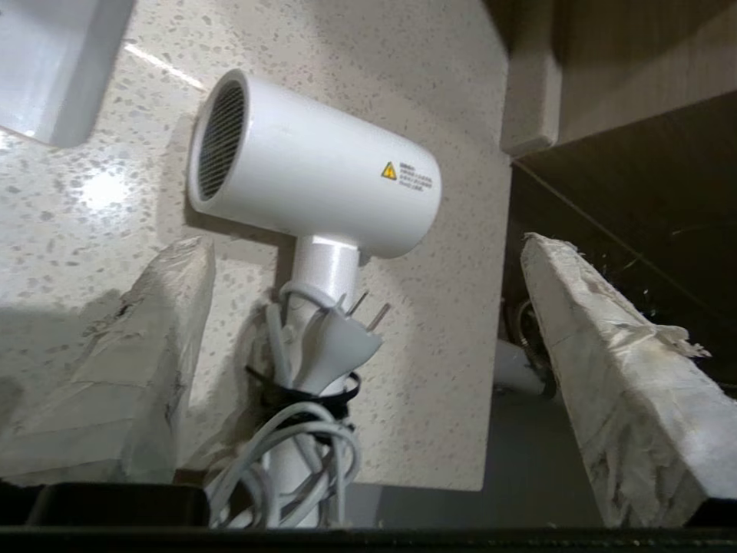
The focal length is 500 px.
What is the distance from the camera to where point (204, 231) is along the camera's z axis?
10.29 inches

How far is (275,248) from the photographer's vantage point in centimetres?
29.0

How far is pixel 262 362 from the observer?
273 millimetres

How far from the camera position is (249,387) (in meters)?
0.269
